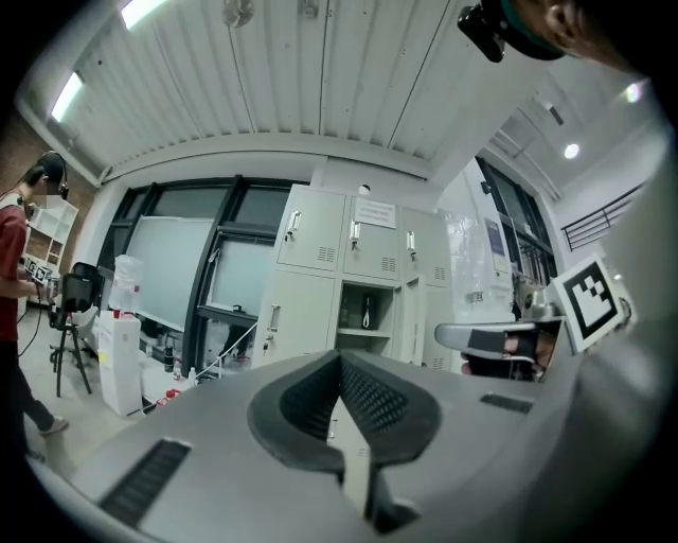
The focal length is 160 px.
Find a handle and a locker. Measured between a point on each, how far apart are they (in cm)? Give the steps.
Handle: pixel (273, 308), depth ≈ 62.2 cm
Locker: pixel (311, 232), depth ≈ 72.2 cm
Difference in the image plane ≈ 35.8 cm
Depth difference = 72.2 − 62.2 = 10.0 cm
Distance = √(difference in the image plane² + depth difference²) = √(35.8² + 10.0²) = 37.2 cm
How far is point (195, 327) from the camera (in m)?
1.196
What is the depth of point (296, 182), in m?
1.668
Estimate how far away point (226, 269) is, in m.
1.391
